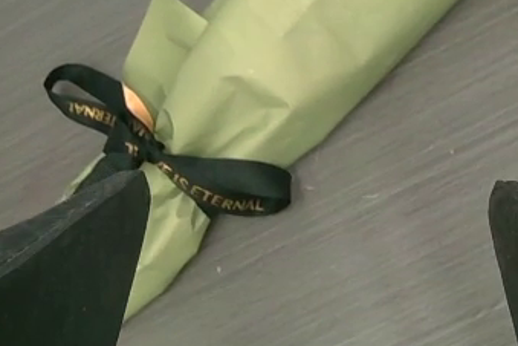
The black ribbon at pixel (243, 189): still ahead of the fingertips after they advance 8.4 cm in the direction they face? Yes
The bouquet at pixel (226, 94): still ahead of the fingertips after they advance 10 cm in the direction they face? Yes
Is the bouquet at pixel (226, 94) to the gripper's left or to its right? left
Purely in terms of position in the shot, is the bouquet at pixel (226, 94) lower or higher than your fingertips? Higher
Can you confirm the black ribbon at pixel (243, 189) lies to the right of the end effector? No
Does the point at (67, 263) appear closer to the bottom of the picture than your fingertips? Yes
